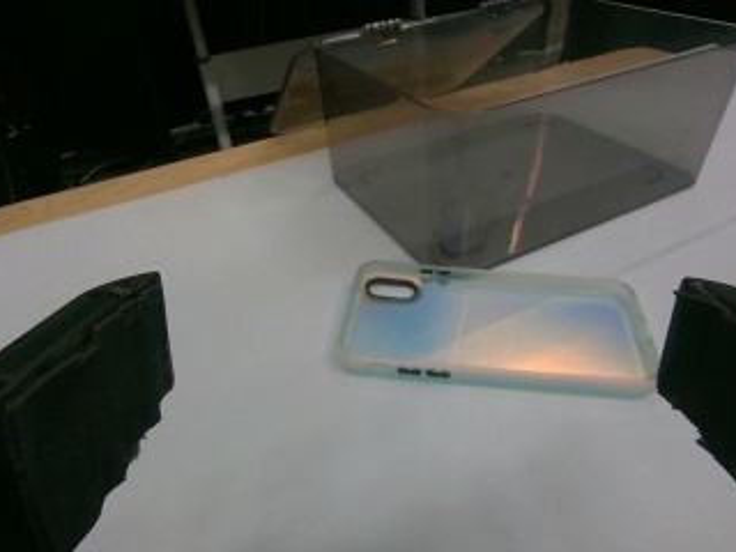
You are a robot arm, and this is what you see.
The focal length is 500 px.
Between the point at (65, 272) and the point at (318, 514), the one that lies farther from the camera is the point at (65, 272).
Between the point at (546, 118) and the point at (56, 362), the one that lies farther from the camera is the point at (546, 118).
Between the point at (323, 157) and the point at (723, 111), the one that lies farther from the camera is the point at (323, 157).
The Euclidean distance from the point at (546, 118) to the point at (323, 157) measures 220 millimetres.
